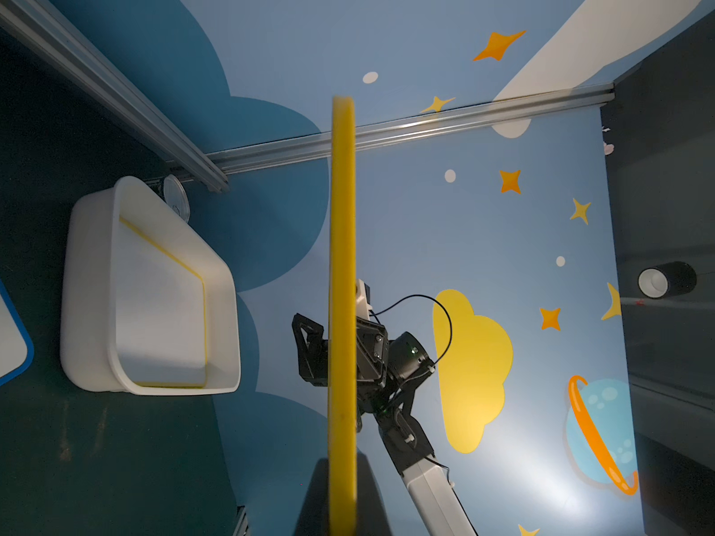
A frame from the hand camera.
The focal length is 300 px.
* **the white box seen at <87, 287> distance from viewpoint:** 27.2 centimetres
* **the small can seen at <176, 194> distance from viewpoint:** 45.7 centimetres
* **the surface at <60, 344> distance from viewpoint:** 28.0 centimetres
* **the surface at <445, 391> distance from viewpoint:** 65.8 centimetres
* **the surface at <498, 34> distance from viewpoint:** 45.5 centimetres
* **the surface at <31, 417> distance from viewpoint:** 24.2 centimetres
